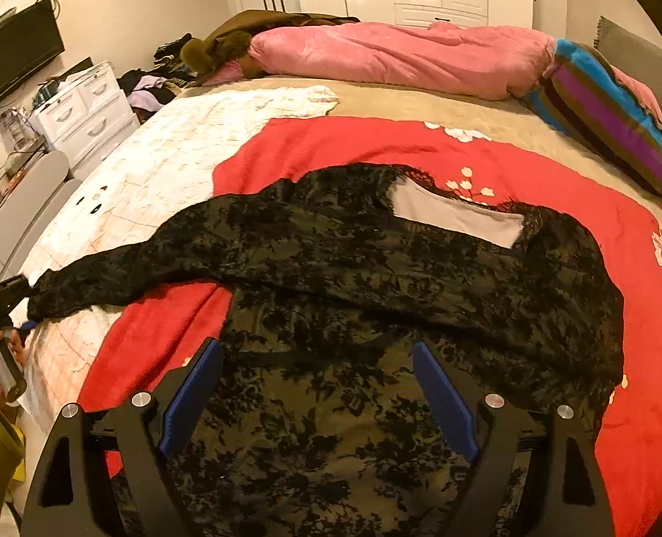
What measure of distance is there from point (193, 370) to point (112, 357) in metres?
0.234

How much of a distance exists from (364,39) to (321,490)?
88.4cm

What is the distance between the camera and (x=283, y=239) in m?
0.282

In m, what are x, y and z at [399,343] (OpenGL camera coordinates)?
(0.056, -0.062, -0.218)

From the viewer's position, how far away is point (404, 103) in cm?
52.8

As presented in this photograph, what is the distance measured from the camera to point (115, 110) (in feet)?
3.229

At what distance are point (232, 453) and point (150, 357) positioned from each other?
125 millimetres

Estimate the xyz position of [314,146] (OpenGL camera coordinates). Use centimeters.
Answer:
(-2.3, 18.6, -39.6)

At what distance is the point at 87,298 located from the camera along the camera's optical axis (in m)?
0.273

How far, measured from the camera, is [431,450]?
6.31 inches

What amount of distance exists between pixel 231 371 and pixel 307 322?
7.8 centimetres

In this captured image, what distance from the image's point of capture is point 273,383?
0.673 ft

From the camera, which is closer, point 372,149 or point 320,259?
point 320,259

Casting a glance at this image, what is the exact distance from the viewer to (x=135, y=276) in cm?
26.9

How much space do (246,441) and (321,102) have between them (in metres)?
0.632

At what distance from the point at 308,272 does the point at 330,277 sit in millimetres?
21

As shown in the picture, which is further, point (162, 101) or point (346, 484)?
point (162, 101)

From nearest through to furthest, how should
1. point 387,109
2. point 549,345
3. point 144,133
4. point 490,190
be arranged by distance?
point 549,345 → point 490,190 → point 387,109 → point 144,133

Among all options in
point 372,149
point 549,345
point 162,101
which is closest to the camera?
point 549,345

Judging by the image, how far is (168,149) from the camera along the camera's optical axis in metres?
0.506

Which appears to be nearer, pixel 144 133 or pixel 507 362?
pixel 507 362

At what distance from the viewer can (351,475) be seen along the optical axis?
15.6 cm

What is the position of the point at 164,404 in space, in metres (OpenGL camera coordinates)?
(-0.052, -0.043, -0.068)
